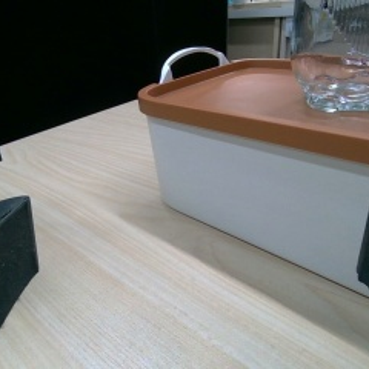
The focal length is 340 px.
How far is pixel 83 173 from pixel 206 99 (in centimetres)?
17.9

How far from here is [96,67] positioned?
1.072m

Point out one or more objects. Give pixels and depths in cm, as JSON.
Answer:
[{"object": "box", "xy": [268, 185], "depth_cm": 21.0}]

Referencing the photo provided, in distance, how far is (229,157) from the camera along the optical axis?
0.221m

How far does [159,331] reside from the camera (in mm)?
188

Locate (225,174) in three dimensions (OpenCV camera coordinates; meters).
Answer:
(0.027, -0.007, 0.231)

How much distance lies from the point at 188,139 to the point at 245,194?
0.183 ft

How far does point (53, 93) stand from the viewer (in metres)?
0.969

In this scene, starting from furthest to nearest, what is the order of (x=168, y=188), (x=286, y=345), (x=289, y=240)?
(x=168, y=188) > (x=289, y=240) > (x=286, y=345)

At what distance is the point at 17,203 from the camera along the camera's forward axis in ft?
0.244

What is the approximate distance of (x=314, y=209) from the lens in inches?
7.73

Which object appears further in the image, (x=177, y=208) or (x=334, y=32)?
(x=177, y=208)

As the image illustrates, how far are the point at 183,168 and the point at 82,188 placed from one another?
0.445 feet

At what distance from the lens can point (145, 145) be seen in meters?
0.435

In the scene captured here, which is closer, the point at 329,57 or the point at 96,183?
the point at 329,57

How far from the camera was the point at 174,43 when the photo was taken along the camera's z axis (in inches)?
51.71

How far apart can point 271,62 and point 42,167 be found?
288 millimetres

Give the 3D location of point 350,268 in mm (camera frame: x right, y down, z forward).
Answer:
(95, 48, 199)
